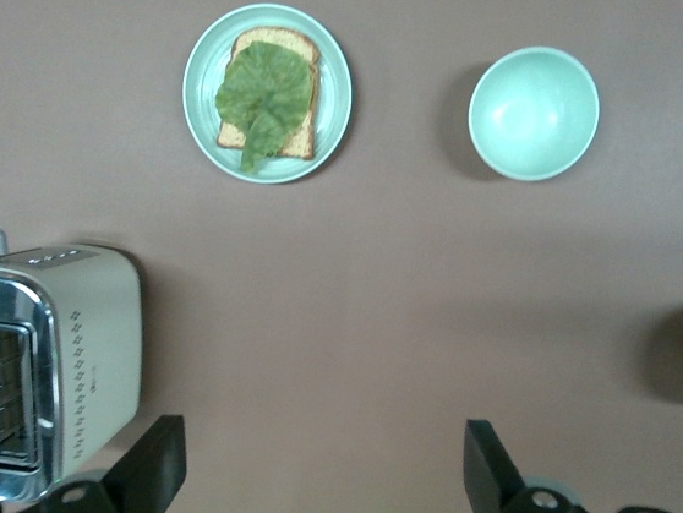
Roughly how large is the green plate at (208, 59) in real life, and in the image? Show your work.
Physical span ≈ 20.1 cm
Edges: (266, 4), (266, 183)
Span in pixels = 183 - 4 = 179 px
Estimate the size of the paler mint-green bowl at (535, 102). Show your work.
Physical span ≈ 13.6 cm
Edges: (489, 68), (578, 157)
Span in pixels = √((578 - 489)² + (157 - 68)²) = 126 px
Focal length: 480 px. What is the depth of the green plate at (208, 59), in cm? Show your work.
Depth = focal length × physical span / span in pixels = 480 × 20.1 / 179 = 53.9 cm
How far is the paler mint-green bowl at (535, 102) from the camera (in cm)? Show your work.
Depth = focal length × physical span / span in pixels = 480 × 13.6 / 126 = 51.8 cm
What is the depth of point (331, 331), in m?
0.617
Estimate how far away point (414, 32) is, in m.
0.545
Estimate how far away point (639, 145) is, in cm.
54.7
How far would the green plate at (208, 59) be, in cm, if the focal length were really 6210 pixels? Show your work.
Depth = focal length × physical span / span in pixels = 6210 × 20.1 / 179 = 697.3 cm
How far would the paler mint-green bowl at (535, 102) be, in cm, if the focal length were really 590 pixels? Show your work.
Depth = focal length × physical span / span in pixels = 590 × 13.6 / 126 = 63.7 cm
